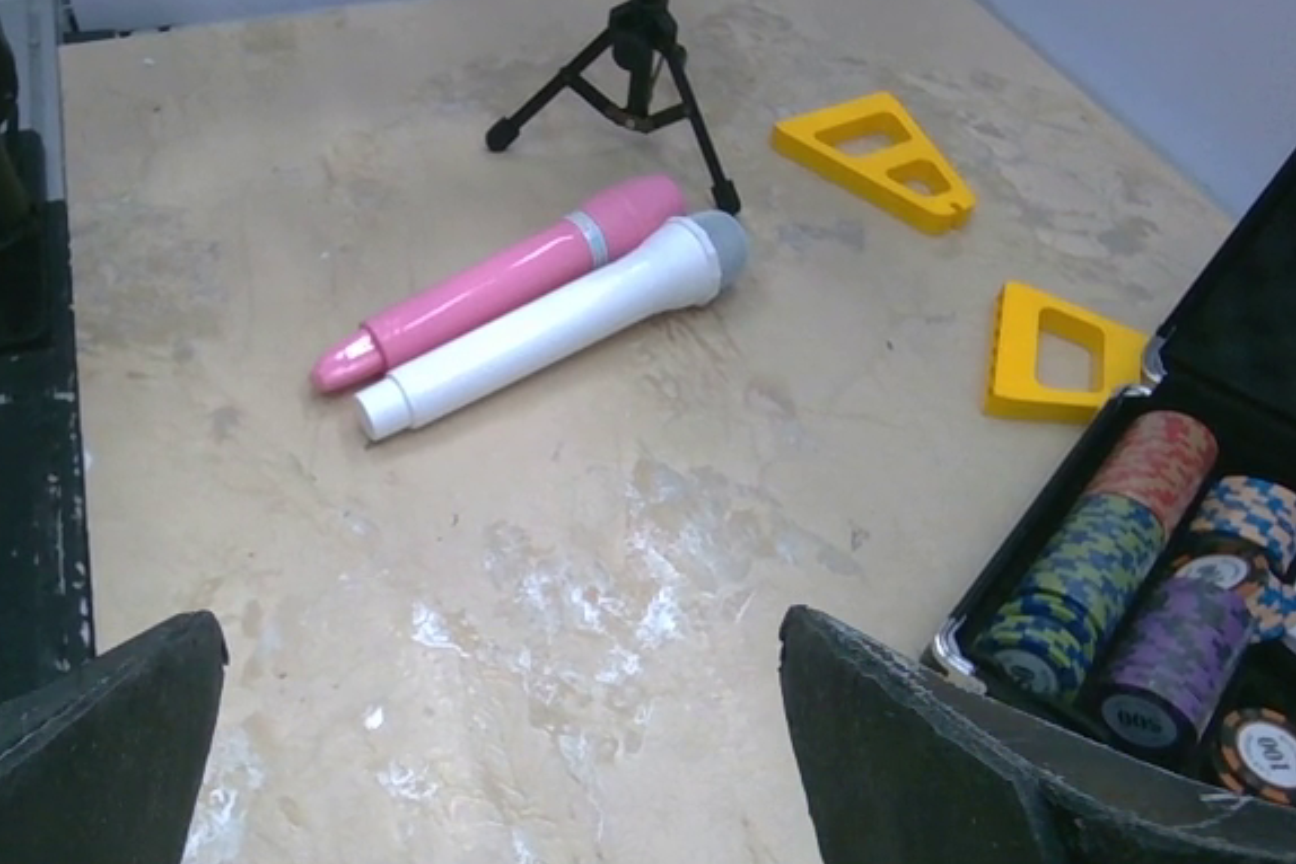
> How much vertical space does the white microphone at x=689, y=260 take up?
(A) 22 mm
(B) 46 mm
(B) 46 mm
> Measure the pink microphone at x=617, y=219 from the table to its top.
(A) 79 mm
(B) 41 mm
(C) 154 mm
(B) 41 mm
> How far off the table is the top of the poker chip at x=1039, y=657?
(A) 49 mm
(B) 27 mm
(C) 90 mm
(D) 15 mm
(A) 49 mm
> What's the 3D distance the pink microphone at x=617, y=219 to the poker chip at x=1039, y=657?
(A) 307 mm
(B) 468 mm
(A) 307 mm
